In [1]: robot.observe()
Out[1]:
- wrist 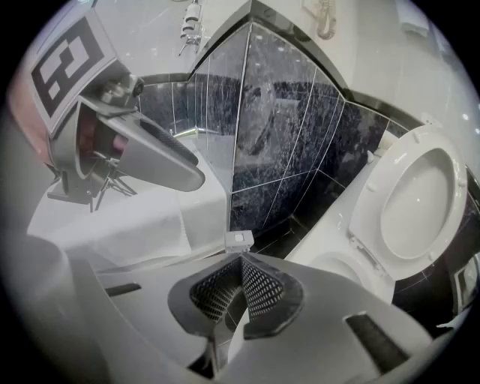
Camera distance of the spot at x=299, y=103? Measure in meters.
0.263 m
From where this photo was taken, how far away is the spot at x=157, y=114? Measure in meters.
0.459 m
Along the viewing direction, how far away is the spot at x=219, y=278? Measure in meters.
0.075 m
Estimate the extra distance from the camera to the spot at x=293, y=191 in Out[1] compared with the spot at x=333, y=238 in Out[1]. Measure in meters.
0.303 m
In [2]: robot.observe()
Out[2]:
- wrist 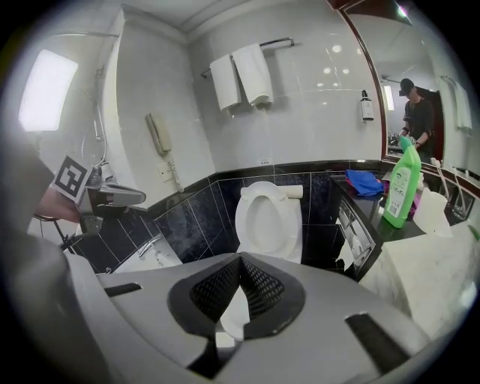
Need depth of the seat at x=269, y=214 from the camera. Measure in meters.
0.606 m
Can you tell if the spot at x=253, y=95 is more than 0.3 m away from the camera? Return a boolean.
true
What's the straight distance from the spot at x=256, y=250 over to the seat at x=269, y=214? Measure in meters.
0.243 m
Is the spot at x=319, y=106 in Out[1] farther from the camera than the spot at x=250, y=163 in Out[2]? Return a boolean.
false
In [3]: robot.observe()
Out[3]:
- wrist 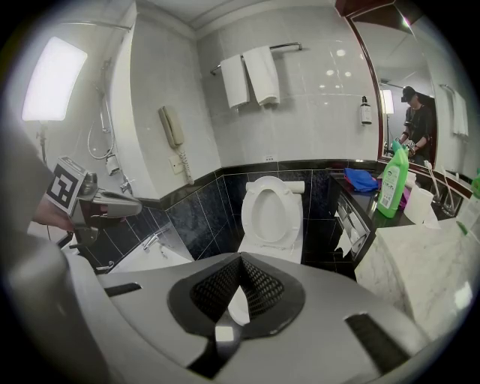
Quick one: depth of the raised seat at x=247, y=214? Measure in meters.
0.693 m
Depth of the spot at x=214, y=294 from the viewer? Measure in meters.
0.064 m
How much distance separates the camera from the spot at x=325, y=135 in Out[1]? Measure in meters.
0.447 m
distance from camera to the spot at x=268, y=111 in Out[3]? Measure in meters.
0.623 m
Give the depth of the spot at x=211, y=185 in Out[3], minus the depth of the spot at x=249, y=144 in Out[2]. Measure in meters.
0.124 m
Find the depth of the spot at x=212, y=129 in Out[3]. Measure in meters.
0.816 m
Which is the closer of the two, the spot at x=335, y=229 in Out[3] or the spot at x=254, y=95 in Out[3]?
the spot at x=254, y=95 in Out[3]
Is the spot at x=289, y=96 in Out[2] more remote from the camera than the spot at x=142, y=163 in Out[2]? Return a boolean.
true
